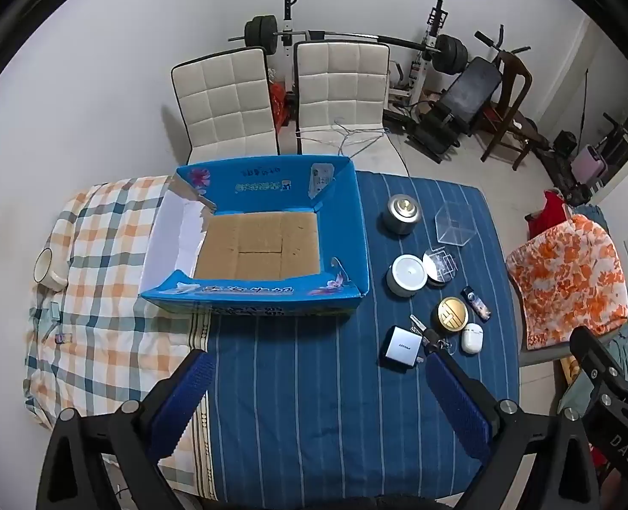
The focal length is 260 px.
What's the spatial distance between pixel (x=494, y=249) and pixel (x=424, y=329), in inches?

10.6 in.

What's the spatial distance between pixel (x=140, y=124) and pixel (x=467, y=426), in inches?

49.9 in.

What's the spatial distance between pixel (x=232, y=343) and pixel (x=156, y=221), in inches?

9.6 in.

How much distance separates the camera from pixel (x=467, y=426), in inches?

2.6 in.

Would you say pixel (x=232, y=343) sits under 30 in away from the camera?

Yep.

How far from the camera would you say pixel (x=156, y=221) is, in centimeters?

38.4 cm.

